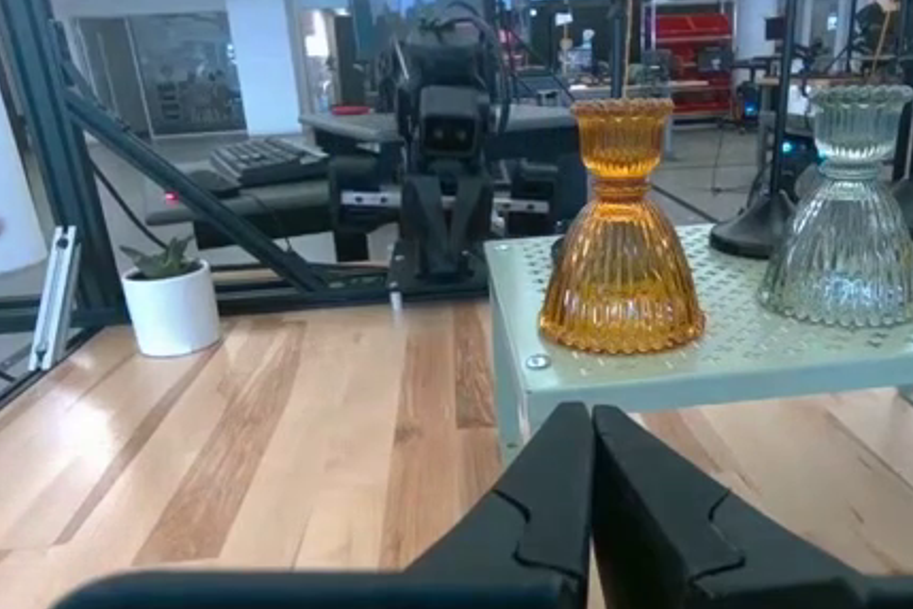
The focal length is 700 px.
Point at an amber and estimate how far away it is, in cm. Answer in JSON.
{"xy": [620, 303], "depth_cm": 26.7}
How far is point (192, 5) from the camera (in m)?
3.941
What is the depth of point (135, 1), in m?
3.899
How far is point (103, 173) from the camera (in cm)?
71.4
